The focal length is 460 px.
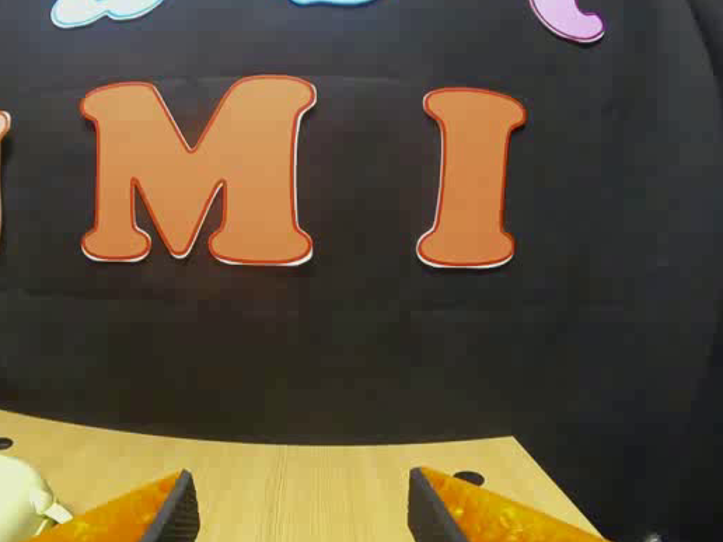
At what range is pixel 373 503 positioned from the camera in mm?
549

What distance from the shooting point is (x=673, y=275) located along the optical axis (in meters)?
0.70

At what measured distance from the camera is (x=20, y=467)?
1.110 ft

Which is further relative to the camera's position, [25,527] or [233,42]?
[233,42]

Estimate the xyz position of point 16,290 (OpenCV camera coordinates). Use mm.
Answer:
(-584, 36, 603)

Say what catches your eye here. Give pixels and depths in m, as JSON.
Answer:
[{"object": "table", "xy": [287, 520], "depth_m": 0.500}]

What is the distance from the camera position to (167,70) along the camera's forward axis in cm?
56.0

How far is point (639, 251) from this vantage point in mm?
701

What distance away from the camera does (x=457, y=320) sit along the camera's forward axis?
699 millimetres

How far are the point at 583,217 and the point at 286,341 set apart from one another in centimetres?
53.5

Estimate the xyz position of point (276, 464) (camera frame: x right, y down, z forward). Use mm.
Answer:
(-124, 346, 641)

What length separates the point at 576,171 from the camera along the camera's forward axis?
66.5cm

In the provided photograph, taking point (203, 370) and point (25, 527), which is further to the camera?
point (203, 370)

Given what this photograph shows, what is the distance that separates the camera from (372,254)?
0.66 metres

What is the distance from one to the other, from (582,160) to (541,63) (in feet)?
0.62

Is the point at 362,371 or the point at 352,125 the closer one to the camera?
the point at 352,125

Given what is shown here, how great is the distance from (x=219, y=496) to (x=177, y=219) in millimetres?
462

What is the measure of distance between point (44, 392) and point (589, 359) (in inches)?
39.86
